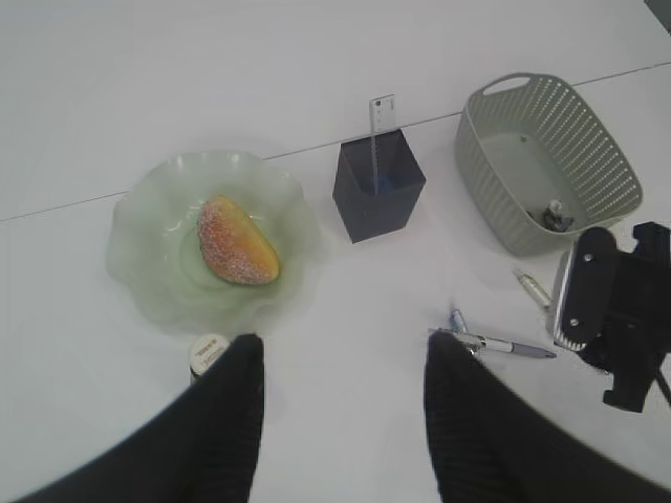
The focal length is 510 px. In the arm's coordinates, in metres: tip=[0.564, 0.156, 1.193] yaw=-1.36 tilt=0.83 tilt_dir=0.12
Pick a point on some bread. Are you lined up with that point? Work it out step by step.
Bread: at (238, 241)
Spot straight below the gripper: (296, 462)
Offset right in the image ≈ -0.071 m
Offset up in the image ≈ 0.207 m
Image right, in the arm's axes = (cos(yaw), sin(yaw)) = (cos(-1.36), sin(-1.36)) = (0.209, -0.978)
Image up, in the arm's axes = (-sin(yaw), cos(yaw)) = (0.978, 0.209)
Move = offset right × image right + offset up × image up = -0.071 × (0.209, -0.978) + 0.207 × (0.978, 0.209) = (0.188, 0.113) m
Target = tip + move = (0.564, 0.156) + (0.188, 0.113) = (0.752, 0.269) m
Length of the move = √(0.188² + 0.113²) = 0.219 m
Lined up (within 0.02 m)? 0.219 ≥ 0.02, so no
